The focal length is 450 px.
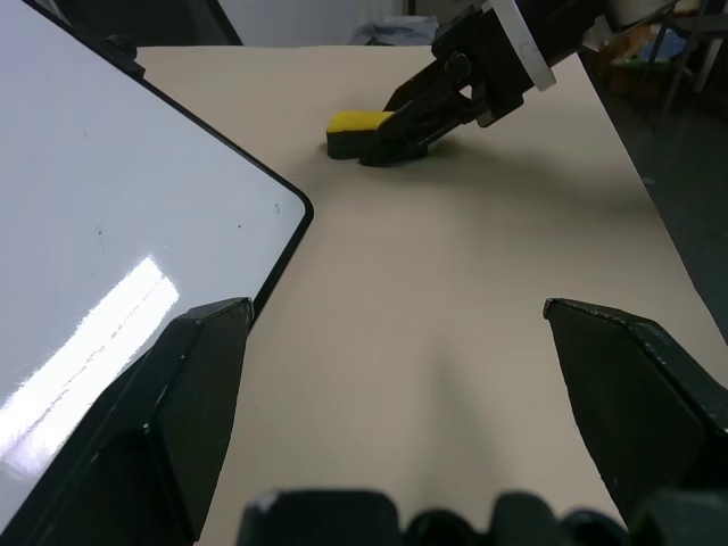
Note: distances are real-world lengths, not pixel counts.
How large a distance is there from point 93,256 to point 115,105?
0.081 m

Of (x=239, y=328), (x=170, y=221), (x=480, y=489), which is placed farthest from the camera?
(x=170, y=221)

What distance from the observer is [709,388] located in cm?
6.3

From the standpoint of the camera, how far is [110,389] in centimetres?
6.2

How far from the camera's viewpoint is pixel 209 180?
0.198 m

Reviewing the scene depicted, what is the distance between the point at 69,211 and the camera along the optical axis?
15.2 cm

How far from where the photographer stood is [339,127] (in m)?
0.290

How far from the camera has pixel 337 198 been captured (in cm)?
26.3

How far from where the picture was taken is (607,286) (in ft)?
0.654

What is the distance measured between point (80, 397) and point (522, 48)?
0.243m

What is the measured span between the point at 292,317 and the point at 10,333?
96mm

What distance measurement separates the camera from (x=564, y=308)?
0.316ft

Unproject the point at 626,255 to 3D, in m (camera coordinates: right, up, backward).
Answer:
(0.127, 0.010, -0.215)

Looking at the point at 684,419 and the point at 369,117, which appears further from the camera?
the point at 369,117

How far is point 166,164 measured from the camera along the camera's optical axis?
0.189m

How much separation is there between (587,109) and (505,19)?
0.534ft

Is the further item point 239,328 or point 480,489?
point 480,489

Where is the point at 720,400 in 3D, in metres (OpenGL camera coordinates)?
(0.049, -0.017, -0.061)

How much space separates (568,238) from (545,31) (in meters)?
0.106

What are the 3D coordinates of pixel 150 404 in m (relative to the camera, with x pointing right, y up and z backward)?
(-0.029, -0.017, -0.060)

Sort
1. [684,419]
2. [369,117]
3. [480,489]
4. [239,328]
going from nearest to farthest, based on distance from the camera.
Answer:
1. [684,419]
2. [239,328]
3. [480,489]
4. [369,117]

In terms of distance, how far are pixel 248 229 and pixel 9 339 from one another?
0.311 ft

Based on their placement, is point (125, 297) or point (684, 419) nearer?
point (684, 419)
